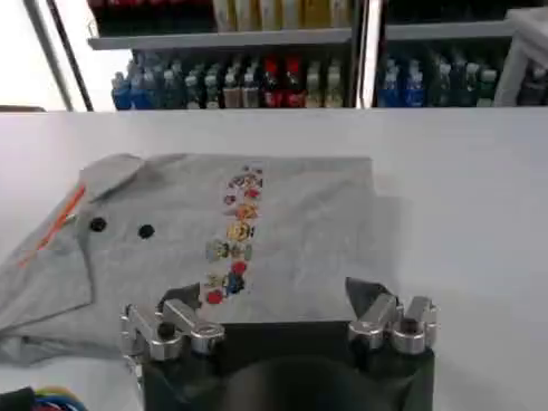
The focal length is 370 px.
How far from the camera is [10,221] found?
14.35 inches

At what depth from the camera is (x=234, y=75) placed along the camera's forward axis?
4.315ft

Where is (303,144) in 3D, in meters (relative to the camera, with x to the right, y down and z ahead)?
(0.035, -0.073, 0.450)

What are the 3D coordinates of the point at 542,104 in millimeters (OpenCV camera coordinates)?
(856, -320, 1185)

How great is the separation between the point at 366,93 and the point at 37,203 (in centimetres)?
98.8

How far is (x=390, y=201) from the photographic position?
0.357 m

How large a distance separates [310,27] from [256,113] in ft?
2.557

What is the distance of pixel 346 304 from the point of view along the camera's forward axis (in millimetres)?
265

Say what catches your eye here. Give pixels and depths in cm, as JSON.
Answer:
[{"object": "shirt", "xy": [230, 230], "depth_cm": 33.5}]

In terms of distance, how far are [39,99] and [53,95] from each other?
4.24 inches

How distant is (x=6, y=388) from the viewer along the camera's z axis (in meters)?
0.229

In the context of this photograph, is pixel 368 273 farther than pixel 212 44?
No

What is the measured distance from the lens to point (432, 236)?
0.316 meters

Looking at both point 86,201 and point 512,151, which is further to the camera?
point 512,151

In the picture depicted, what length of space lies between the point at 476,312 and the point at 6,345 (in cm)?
32.6

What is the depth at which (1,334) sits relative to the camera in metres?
0.253

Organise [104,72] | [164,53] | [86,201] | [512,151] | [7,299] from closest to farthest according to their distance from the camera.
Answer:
1. [7,299]
2. [86,201]
3. [512,151]
4. [164,53]
5. [104,72]

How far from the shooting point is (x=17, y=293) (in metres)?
0.278
